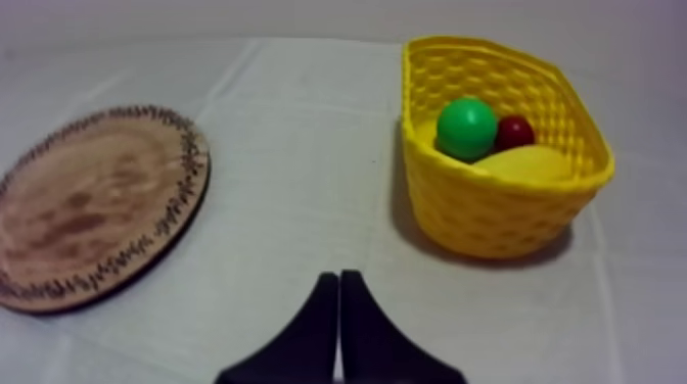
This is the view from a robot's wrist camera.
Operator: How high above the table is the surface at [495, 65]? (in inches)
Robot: about 3.2 inches
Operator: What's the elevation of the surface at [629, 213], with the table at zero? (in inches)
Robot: about 0.0 inches
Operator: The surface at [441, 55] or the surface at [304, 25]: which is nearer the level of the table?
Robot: the surface at [304, 25]
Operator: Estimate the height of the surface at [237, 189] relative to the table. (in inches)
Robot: about 0.0 inches
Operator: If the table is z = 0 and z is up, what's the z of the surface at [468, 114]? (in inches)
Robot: about 2.3 inches
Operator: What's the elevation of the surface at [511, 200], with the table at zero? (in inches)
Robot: about 3.4 inches
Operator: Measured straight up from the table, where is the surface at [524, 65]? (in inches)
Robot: about 3.6 inches
